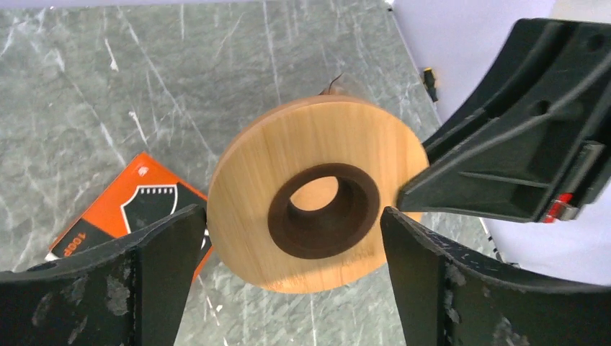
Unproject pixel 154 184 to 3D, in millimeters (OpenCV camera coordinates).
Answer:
(-173, 11, 358)

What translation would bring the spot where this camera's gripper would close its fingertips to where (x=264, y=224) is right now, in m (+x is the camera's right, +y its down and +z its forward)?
(-0.014, 0.007, 0.005)

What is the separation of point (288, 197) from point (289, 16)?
21.08 inches

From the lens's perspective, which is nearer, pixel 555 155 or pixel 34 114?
pixel 555 155

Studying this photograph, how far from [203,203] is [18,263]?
200 mm

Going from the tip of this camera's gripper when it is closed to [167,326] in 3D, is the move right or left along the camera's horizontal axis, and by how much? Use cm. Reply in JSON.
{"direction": "left", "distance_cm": 4.2}

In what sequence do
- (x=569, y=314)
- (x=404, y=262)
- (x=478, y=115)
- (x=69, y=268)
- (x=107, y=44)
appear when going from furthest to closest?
(x=107, y=44), (x=478, y=115), (x=404, y=262), (x=69, y=268), (x=569, y=314)

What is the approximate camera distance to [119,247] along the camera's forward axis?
0.295ft

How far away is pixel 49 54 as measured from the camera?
38.9cm

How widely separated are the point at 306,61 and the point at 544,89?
0.477 meters

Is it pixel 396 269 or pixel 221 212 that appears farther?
pixel 221 212

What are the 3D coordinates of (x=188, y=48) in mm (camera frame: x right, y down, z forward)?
(-179, -195, 477)

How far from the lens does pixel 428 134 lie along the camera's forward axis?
27.42 inches

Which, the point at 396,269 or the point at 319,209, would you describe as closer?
the point at 396,269

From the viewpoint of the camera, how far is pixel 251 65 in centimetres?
52.4

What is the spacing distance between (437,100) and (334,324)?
1.887 ft

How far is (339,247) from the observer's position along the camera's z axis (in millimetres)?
172

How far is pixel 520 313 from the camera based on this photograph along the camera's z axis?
5.3cm

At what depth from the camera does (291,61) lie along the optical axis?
565 millimetres

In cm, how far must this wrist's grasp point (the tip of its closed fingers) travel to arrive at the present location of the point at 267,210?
1.2

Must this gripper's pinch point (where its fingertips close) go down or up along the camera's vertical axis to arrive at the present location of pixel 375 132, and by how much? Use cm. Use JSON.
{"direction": "up", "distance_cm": 3.7}

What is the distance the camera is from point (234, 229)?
0.152m

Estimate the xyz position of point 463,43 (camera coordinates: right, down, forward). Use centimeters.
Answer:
(34.8, -28.7, 67.5)

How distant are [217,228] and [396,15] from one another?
806mm

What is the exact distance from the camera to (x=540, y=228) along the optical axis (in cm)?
67.0

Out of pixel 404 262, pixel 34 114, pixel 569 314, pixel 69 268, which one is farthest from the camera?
pixel 34 114

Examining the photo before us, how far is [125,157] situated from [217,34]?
0.250m
